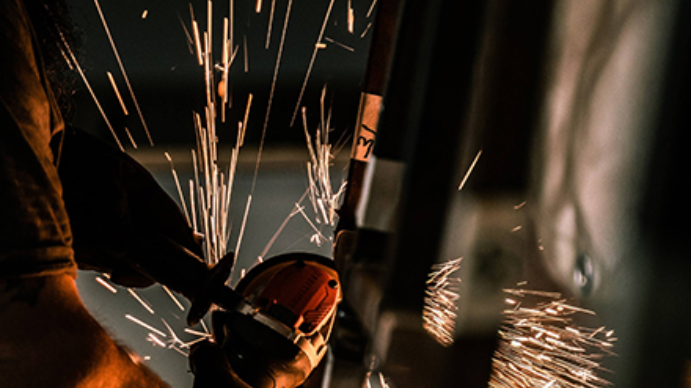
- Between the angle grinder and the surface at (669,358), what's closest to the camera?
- The surface at (669,358).
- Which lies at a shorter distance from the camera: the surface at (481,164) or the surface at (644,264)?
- The surface at (644,264).
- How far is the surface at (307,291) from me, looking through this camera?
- Approx. 703mm.
